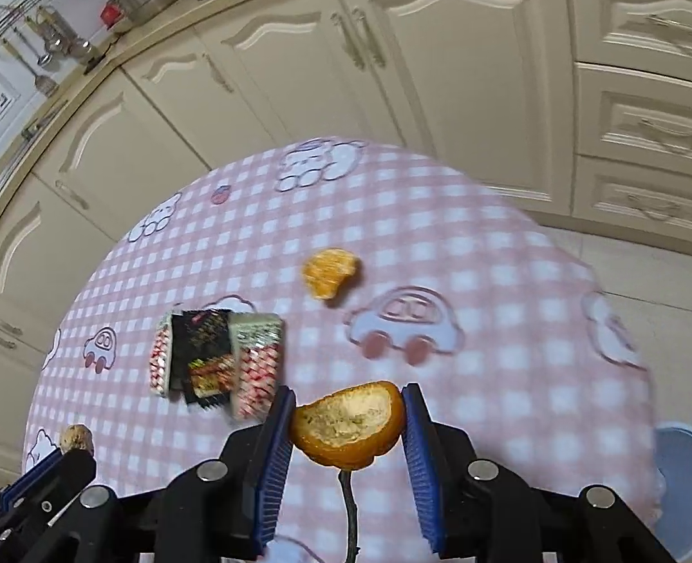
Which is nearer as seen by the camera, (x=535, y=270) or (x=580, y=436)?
(x=580, y=436)

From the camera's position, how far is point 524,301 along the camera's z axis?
20.0 centimetres

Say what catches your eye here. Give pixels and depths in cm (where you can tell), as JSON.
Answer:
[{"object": "blue bin", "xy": [691, 493]}, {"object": "orange peel", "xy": [347, 425], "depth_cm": 11.3}]

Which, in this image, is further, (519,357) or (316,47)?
(316,47)

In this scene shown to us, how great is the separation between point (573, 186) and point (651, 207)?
200 mm

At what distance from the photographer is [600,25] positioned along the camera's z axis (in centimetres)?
43.6

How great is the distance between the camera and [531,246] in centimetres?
21.5

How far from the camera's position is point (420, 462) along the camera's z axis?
0.090 m

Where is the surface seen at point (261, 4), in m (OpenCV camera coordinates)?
(-0.174, -0.576, 0.665)

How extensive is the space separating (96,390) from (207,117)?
1018 millimetres

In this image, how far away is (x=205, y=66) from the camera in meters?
0.892

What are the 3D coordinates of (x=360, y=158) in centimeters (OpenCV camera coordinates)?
(1.2, -9.8, 30.7)

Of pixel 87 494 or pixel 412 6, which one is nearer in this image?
pixel 87 494

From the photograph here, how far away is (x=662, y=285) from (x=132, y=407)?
1090 mm

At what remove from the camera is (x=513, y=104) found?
676mm

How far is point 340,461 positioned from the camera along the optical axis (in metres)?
0.107

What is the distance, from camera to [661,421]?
2.089 feet

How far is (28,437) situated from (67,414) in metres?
0.103
